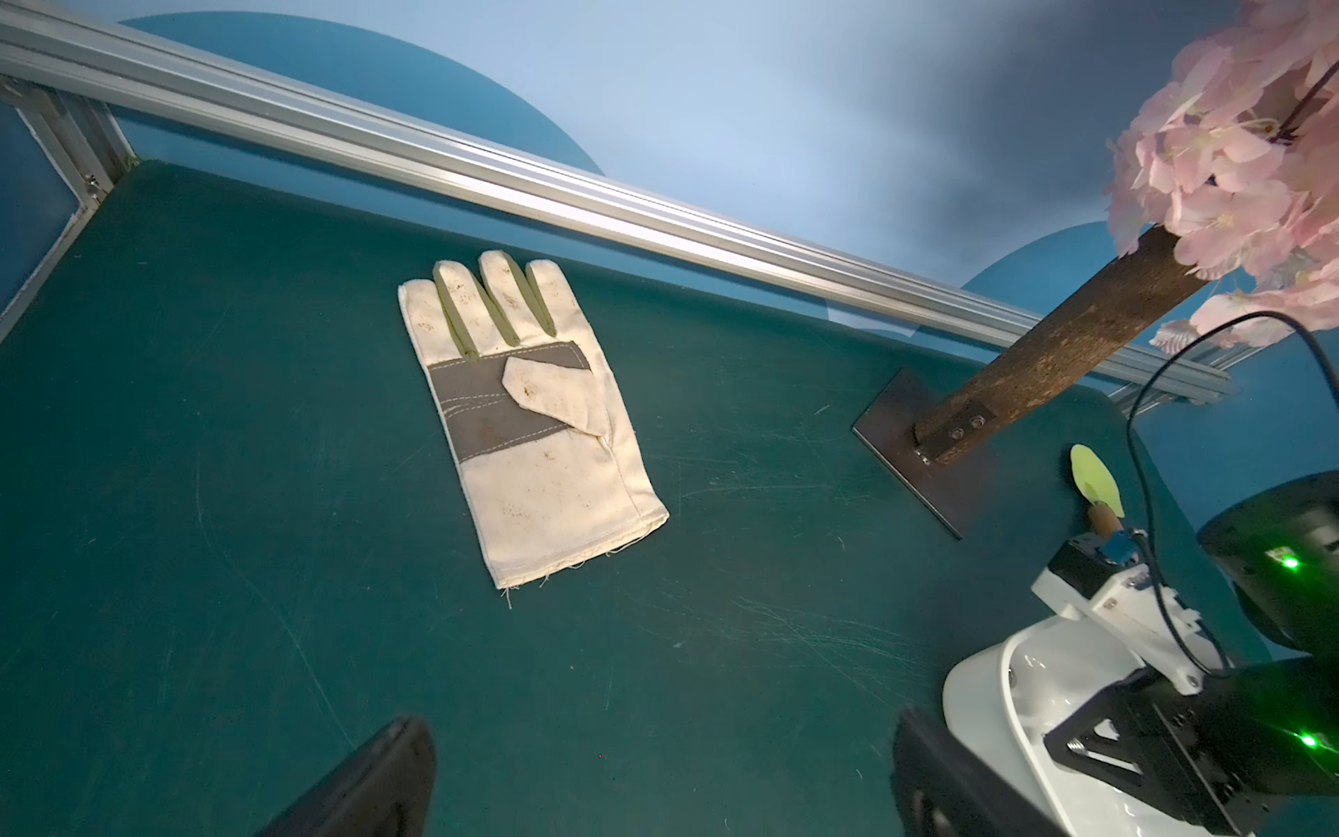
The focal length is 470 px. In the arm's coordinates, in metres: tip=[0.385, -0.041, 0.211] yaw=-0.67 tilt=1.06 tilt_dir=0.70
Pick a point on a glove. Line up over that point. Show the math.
Glove: pixel (555, 483)
Going straight down, the gripper lands at: (540, 746)
Offset right in the picture ≈ -0.010 m (measured parallel to the ground, though from here the point appears right of the landing spot)
Offset up in the picture ≈ 0.144 m
Picture right, in the arm's axes = (cos(yaw), sin(yaw)) = (cos(-0.67), sin(-0.67)) = (0.784, -0.621)
Picture up, in the arm's axes = (-sin(yaw), cos(yaw)) = (0.621, 0.784)
Move = offset right × picture right + offset up × picture up = -0.010 × (0.784, -0.621) + 0.144 × (0.621, 0.784) = (0.082, 0.119) m
Target = tip + move = (0.385, -0.041) + (0.082, 0.119) = (0.467, 0.078) m
Distance to move = √(0.082² + 0.119²) = 0.145 m
Lined up before the move (within 0.02 m)? 0.145 ≥ 0.02, so no
